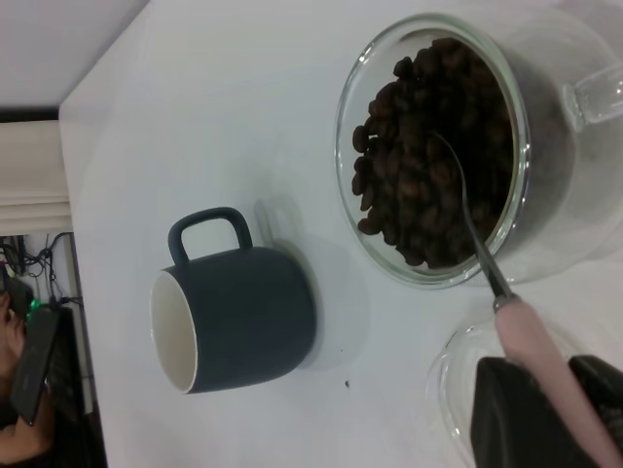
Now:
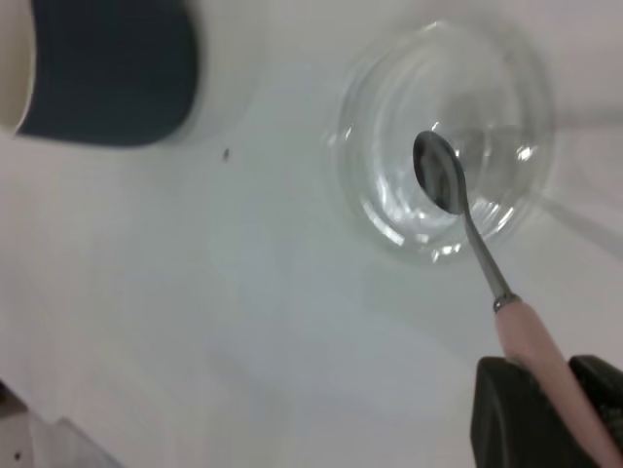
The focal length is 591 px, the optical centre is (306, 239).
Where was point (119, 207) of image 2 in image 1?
[261, 410]
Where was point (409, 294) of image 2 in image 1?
out of view
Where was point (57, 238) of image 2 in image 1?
[211, 427]
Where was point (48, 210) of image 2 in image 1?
[201, 402]
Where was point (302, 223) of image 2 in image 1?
[420, 454]
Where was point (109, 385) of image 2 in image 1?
out of view
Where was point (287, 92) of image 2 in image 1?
[393, 342]
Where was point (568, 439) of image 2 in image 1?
on the gripper
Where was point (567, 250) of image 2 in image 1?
out of view
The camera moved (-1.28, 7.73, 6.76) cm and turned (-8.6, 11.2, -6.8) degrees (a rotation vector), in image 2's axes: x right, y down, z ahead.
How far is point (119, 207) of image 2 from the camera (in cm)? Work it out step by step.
Match in image 1: (261, 410)
Lens distortion: small
Corrected for the turn = (261, 410) rotated by (8.6, -11.2, 6.8) degrees = (130, 308)
Parallax in y = 308 − 207 = 101 px
Pixels from centre = 308 − 239 = 69 px
Depth = (focal length × move down − pixels from centre × move ahead) / parallax = (591 × 7.73 − 69 × 6.76) / 101 = (4568.43 − 466.44) / 101 = 4101.99 / 101 = 40.6 cm
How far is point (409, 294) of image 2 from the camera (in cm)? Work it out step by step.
Match in image 1: out of view, so can't triangulate
Depth ≈ 24.0 cm
